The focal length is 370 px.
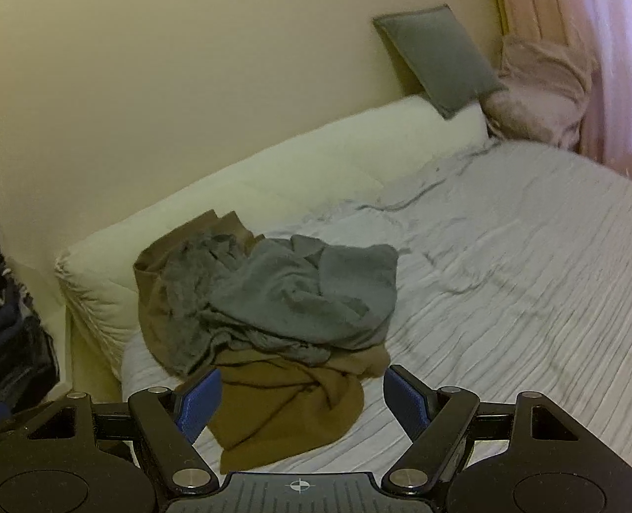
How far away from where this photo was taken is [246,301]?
0.536m

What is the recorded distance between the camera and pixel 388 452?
17.64 inches

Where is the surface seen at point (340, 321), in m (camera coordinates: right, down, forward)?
(0.033, 0.088, 0.494)

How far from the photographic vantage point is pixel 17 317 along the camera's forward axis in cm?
50.6

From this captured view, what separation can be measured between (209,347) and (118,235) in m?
0.402

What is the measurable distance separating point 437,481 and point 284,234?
2.584 ft

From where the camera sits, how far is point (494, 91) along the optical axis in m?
1.166

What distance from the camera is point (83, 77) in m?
0.672

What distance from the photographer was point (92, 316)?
0.763m

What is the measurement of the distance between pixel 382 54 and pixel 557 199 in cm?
72.0

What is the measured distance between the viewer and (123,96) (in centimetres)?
74.7

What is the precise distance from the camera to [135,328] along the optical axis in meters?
0.755

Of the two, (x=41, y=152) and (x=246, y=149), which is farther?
(x=246, y=149)

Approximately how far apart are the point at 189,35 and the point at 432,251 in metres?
0.784

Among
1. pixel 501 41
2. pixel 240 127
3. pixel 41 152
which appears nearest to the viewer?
pixel 41 152

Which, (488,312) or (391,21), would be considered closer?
(488,312)

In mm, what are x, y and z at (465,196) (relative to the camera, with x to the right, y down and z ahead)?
(398, -165, 922)

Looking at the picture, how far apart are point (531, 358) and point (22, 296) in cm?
94.4

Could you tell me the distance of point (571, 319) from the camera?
1.798 ft

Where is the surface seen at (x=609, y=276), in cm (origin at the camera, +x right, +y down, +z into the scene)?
(61.0, 2.8, 59.0)

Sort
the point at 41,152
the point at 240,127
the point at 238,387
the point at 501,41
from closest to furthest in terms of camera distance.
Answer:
the point at 238,387 < the point at 41,152 < the point at 240,127 < the point at 501,41

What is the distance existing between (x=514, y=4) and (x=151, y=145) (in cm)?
165.4
